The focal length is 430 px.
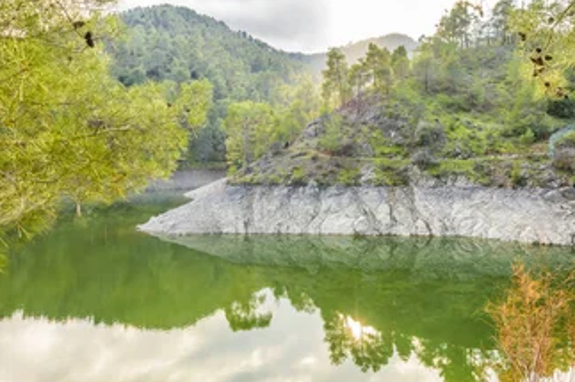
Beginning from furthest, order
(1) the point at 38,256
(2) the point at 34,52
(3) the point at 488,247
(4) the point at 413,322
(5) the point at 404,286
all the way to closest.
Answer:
1. (1) the point at 38,256
2. (3) the point at 488,247
3. (5) the point at 404,286
4. (4) the point at 413,322
5. (2) the point at 34,52

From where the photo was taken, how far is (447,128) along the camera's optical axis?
38.0 meters

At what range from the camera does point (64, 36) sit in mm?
4127

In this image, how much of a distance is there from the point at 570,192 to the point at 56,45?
99.5 feet

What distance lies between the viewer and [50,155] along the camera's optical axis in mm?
4427

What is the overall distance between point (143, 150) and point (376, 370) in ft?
31.8

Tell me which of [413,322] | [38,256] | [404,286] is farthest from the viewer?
[38,256]

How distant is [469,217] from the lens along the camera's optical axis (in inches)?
1108

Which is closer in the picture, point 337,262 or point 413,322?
point 413,322

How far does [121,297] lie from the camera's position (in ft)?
71.8

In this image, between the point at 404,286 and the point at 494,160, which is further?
the point at 494,160

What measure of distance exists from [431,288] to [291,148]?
2390 cm

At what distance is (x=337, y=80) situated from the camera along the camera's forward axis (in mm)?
52268

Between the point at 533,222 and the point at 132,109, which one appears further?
the point at 533,222

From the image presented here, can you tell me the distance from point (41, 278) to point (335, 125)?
25.1 m

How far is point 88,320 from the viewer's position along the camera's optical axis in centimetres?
1900

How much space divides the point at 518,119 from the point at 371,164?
15960 mm

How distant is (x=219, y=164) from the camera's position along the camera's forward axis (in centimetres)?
7054

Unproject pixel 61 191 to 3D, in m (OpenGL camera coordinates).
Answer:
(-2.23, 0.04, -4.71)

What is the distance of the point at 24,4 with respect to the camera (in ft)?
10.4

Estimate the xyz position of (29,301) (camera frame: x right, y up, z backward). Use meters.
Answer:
(-11.20, -4.71, -21.57)

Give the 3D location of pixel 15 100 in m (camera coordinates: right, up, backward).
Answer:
(-2.07, 0.74, -3.59)

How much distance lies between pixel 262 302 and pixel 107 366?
717 centimetres
